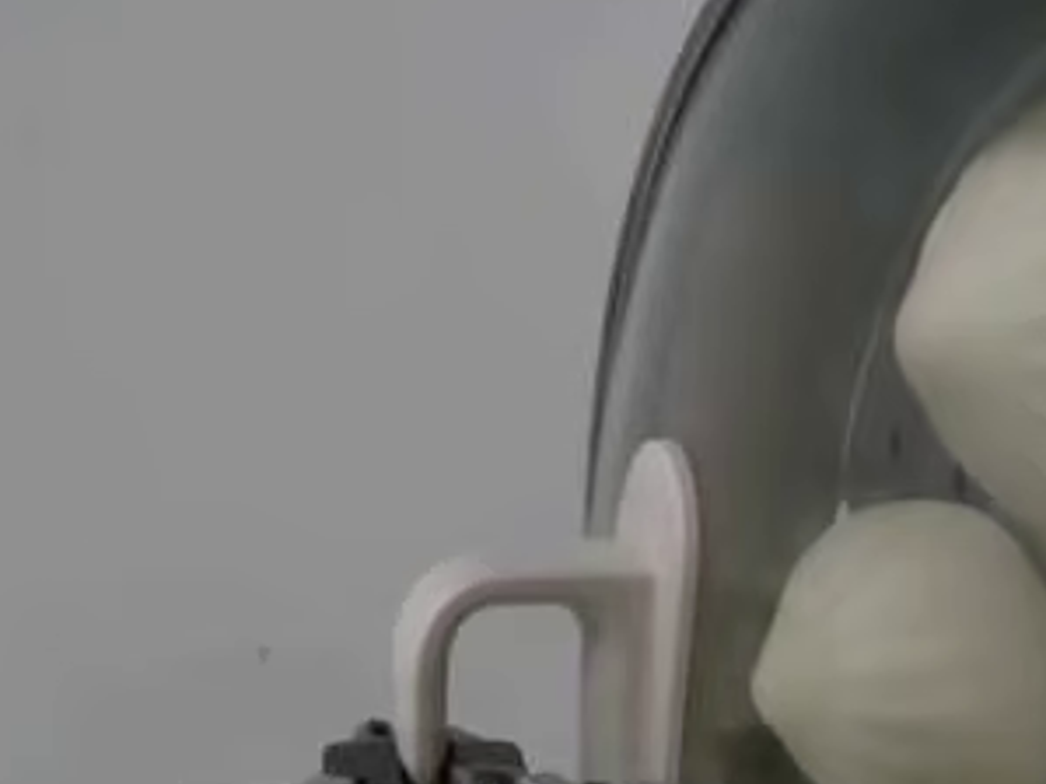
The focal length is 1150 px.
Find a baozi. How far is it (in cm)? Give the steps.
Location: (911, 680)
Edge pixels: (811, 775), (1040, 584)
Span in the image = √((1040 − 811)² + (775 − 584)²) = 298 px
Actual span ≈ 6.2 cm
Distance = focal length × actual span ÷ span in the image = 1150 × 6.2 ÷ 298 = 23.9 cm
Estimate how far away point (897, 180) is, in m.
0.239
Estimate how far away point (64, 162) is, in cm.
47.4
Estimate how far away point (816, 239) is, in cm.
25.5
